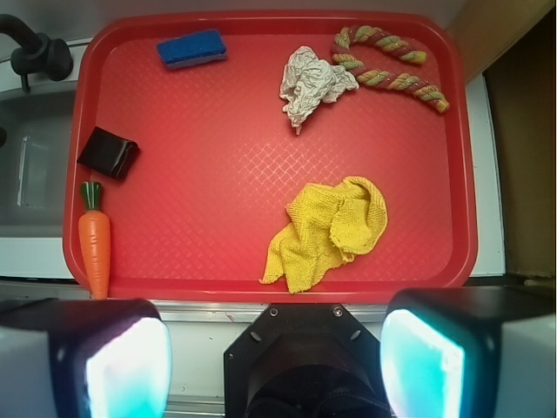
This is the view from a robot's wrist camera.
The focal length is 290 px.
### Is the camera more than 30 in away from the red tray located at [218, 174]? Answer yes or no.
no

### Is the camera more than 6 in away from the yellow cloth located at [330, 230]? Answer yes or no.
yes

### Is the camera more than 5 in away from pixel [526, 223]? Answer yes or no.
yes

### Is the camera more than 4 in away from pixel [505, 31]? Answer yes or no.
yes

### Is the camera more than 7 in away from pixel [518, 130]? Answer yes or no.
yes

